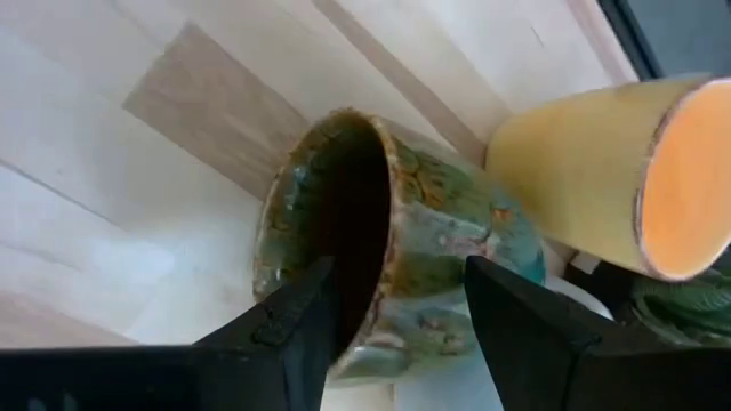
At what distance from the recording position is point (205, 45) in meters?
0.170

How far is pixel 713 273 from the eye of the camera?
0.739 feet

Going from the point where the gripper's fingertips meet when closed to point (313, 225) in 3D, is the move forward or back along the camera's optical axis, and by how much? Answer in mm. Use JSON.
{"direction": "forward", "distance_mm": 65}

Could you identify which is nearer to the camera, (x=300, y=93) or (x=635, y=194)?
(x=635, y=194)

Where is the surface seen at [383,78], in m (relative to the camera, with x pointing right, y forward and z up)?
(0.008, 0.212, 0.075)

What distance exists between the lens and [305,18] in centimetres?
18.7

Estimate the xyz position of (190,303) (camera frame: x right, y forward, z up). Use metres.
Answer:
(-0.095, 0.196, -0.050)

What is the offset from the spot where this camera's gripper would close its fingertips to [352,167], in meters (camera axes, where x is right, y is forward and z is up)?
(-0.018, 0.059, 0.038)

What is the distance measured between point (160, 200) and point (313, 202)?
76 mm

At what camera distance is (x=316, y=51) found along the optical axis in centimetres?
19.3

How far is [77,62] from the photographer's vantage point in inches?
6.01

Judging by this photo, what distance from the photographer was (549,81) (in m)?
0.263

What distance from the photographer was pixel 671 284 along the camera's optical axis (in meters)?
0.229

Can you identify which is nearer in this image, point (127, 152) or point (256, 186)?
point (127, 152)

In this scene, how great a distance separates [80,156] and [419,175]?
0.153 metres

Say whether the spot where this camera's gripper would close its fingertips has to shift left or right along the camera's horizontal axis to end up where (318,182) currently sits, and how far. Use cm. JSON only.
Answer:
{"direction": "left", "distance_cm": 3.4}

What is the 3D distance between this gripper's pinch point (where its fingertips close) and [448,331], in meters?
0.022

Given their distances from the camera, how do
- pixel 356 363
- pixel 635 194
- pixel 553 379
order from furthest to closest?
pixel 635 194
pixel 356 363
pixel 553 379

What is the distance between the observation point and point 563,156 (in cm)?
17.7

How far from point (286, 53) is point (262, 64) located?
14mm

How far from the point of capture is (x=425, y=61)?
22.1cm

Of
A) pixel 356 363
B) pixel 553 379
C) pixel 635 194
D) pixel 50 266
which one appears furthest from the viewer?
pixel 50 266

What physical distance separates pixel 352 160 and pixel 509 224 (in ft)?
0.240

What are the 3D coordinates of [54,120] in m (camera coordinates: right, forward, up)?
(-0.133, 0.154, 0.037)

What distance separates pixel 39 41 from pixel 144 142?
5.1cm

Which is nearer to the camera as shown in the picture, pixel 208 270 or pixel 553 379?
pixel 553 379

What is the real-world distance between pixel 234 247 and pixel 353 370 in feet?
0.396
